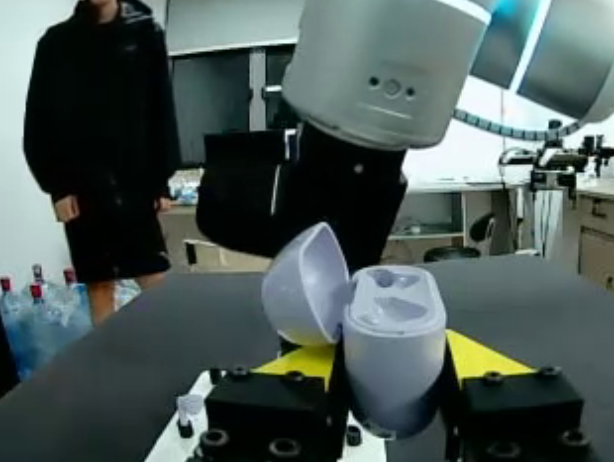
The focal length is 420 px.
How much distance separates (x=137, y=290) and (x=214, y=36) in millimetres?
2171

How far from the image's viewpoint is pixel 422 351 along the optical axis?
0.095 meters

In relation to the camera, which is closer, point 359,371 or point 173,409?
point 359,371

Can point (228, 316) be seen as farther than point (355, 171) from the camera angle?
Yes

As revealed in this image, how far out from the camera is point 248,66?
311.3cm

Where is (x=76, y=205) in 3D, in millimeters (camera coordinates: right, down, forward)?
(-720, -54, 1150)

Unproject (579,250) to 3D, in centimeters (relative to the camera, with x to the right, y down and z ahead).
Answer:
(135.1, 13.7, 177.9)

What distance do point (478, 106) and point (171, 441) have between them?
3.030 metres

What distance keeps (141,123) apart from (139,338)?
89.5 cm

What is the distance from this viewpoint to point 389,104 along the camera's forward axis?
17.8 centimetres

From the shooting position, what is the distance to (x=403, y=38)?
16.2cm

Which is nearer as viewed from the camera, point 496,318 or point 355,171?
point 355,171

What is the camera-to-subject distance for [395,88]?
0.574 feet

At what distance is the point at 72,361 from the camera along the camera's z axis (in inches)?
15.42

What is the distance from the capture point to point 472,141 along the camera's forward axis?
2786mm

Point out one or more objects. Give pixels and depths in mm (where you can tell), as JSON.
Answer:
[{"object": "lilac earbud case", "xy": [393, 336], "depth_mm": 94}, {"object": "lid", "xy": [304, 284]}]

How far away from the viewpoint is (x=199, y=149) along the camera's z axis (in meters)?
3.258

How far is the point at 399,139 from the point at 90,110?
1.169m
